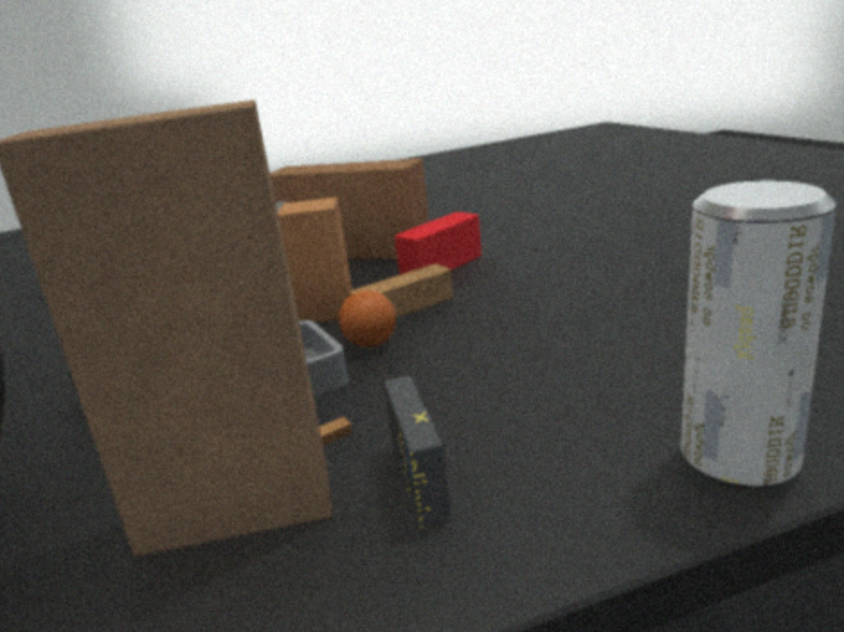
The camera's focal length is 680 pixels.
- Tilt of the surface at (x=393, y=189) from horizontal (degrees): 90
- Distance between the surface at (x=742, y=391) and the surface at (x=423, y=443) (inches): 5.5
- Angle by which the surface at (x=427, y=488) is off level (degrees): 90
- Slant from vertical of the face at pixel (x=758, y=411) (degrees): 0
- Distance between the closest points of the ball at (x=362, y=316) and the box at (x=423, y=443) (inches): 4.8
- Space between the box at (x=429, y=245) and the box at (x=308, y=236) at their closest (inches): 2.5
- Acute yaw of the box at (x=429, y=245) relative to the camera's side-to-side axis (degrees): 46
